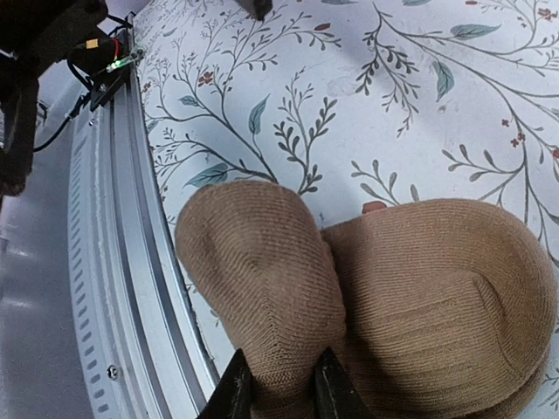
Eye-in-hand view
The camera is separated from the point at (93, 140) by 0.277 m.
Of the point at (305, 223) and the point at (110, 319), nearest the camera position is the point at (305, 223).
The camera is separated from the point at (479, 292) by 0.070 m.
